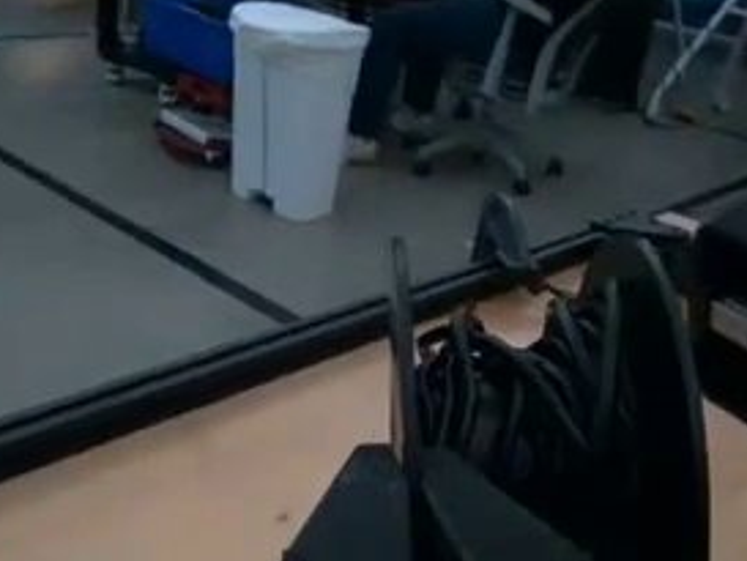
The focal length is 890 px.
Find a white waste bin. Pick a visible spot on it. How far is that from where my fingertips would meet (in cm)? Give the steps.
Where the fingertips would meet: pixel (419, 493), depth ≈ 11.0 cm
White waste bin: pixel (296, 45), depth ≈ 269.6 cm
Forward = object depth - fingertip depth = 269.6 - 11.0 = 258.6 cm
Right of the fingertips ≈ -13.2 cm
Down from the fingertips ≈ -91.2 cm
Straight-line distance = sqrt(forward^2 + right^2 + down^2) = sqrt(258.6^2 + (-13.2)^2 + (-91.2)^2) = 274.5 cm
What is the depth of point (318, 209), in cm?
305.2
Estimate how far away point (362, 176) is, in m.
3.46
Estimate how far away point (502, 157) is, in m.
3.58
